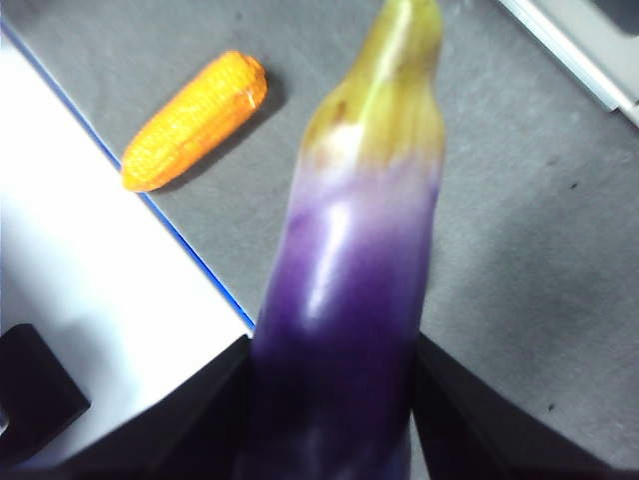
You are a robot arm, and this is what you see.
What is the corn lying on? The corn is lying on a grey surface.
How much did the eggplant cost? Can't tell from the photo.
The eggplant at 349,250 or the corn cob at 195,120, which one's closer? eggplant
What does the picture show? A purple eggplant at a black gripper, with a yellow-orange corn cob nearby on a grey surface next to a white area with a blue edge.
